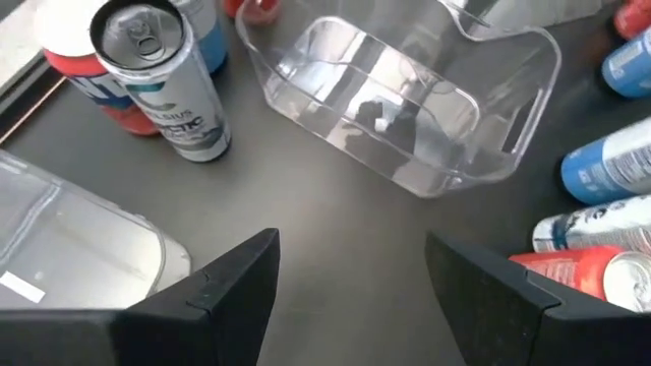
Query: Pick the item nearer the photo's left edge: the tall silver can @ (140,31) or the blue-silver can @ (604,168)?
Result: The tall silver can
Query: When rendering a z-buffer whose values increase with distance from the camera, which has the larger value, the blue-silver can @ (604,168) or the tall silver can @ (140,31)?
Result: The blue-silver can
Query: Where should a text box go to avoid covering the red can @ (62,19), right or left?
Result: Right
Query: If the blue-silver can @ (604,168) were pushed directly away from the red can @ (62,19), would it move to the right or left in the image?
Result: Right
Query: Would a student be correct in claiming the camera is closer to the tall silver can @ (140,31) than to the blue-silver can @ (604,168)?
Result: Yes
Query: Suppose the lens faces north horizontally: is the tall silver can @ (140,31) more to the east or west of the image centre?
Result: West
